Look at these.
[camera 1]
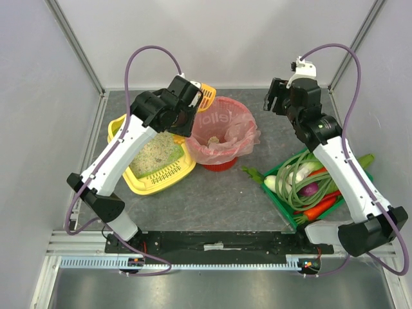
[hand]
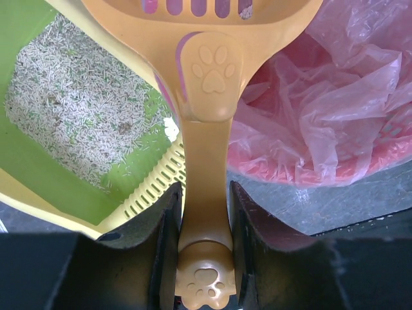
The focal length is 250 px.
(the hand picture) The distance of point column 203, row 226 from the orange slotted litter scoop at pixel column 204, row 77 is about 2.6 inches.
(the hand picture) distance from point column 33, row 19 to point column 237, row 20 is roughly 15.9 inches
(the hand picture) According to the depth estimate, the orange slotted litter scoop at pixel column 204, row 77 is 3.8 inches from the camera.
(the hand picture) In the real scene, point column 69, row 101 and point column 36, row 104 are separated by 2.5 inches, point to point.
